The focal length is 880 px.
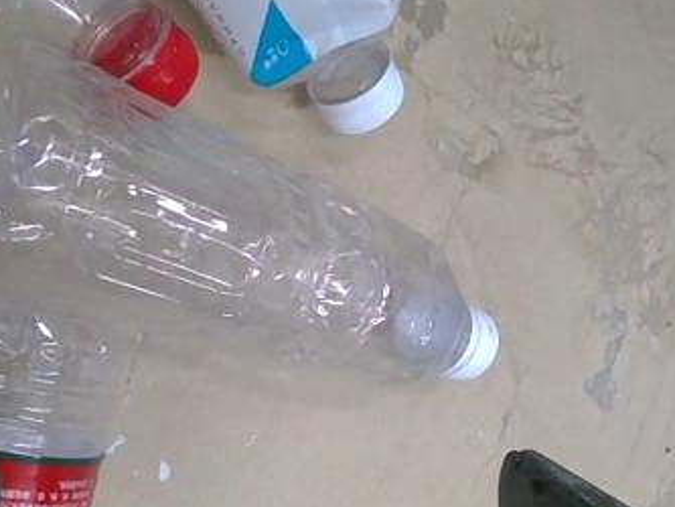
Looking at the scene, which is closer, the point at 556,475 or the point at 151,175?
the point at 556,475

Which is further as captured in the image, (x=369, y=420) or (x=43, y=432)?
(x=369, y=420)

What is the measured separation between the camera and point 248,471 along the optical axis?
316mm

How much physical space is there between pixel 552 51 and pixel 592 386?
173 mm

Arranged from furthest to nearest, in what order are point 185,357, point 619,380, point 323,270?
point 619,380
point 185,357
point 323,270

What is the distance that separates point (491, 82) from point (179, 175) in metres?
0.214

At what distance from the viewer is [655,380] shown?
1.680 feet

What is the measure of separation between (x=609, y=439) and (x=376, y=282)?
267mm

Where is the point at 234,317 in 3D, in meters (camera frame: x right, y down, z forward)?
(-0.030, 0.018, 0.247)

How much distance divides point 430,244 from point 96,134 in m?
0.136

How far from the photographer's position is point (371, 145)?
0.353m

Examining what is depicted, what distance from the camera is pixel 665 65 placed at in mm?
500

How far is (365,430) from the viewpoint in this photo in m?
0.356

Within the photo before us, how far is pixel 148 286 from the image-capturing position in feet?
0.745

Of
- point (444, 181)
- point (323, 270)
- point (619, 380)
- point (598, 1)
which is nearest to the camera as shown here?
point (323, 270)

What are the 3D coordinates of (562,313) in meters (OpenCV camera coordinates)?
(0.112, 0.031, 0.446)

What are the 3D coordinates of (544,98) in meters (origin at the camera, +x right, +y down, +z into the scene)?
(0.097, -0.072, 0.427)

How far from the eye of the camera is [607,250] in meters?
0.470

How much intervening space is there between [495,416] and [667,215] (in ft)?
0.587

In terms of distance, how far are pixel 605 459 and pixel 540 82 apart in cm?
20.7

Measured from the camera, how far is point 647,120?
0.490 m

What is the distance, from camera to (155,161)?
0.220 meters

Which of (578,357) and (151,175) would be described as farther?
(578,357)
